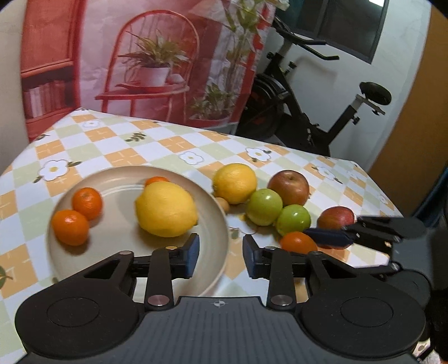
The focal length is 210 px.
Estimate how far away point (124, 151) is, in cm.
32.3
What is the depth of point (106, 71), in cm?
56.3
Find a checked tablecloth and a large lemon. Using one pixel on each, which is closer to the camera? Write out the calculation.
Checked tablecloth: at (168, 148), depth ≈ 36.3 cm
Large lemon: at (167, 209), depth ≈ 18.5 cm
Comparison: 18.5 < 36.3
Answer: large lemon
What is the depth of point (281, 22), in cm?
101.5
